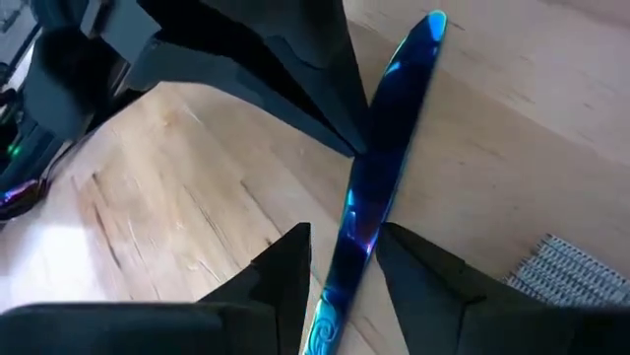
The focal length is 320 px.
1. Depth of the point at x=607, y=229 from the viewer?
75mm.
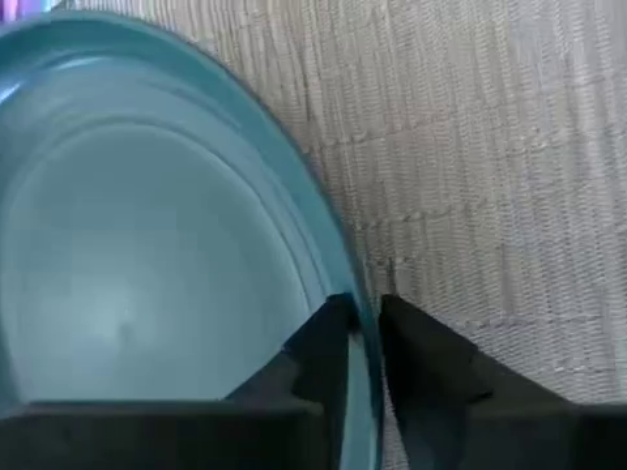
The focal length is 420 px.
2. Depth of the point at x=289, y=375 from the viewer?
64mm.
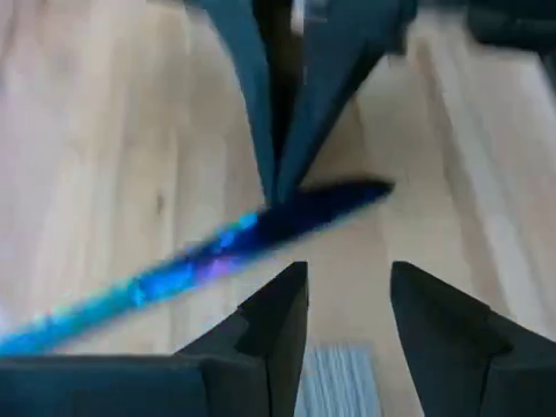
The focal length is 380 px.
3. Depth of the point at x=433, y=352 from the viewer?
74mm.
